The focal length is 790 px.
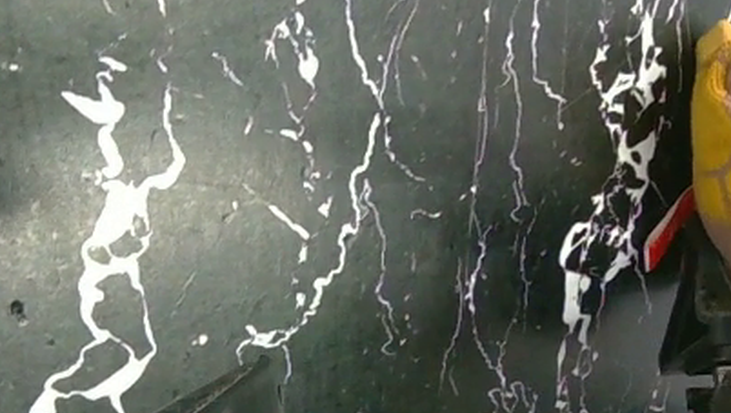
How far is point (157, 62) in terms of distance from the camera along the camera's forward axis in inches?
8.01

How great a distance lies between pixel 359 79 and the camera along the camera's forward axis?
23.9 centimetres

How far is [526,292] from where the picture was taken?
0.311 meters

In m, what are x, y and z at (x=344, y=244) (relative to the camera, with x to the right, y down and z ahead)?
(-0.005, 0.012, 0.251)

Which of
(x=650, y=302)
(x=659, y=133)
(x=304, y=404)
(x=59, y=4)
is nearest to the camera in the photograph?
(x=59, y=4)

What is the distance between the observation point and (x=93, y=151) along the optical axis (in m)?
0.200

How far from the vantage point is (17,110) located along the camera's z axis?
0.618 feet

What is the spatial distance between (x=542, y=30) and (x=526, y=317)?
0.375ft

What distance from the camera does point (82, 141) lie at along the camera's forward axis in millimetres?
198

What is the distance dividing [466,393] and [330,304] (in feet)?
0.276

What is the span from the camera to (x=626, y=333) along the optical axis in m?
0.367

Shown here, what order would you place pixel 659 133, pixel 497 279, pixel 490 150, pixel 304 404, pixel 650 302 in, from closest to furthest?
pixel 304 404
pixel 490 150
pixel 497 279
pixel 659 133
pixel 650 302

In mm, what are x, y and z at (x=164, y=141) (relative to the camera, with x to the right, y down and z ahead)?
(-49, -16, 210)

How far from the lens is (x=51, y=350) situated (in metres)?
0.206

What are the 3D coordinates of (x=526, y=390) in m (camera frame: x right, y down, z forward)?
(0.070, 0.079, 0.329)

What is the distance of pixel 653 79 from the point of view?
32.5 cm

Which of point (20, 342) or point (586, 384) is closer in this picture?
point (20, 342)

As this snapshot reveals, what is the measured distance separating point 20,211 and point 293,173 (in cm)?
7.1

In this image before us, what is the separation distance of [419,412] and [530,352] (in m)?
0.061

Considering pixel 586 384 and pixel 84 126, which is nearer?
pixel 84 126

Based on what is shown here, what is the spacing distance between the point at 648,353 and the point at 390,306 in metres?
0.185

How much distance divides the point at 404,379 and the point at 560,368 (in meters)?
0.094

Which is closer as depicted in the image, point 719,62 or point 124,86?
point 124,86
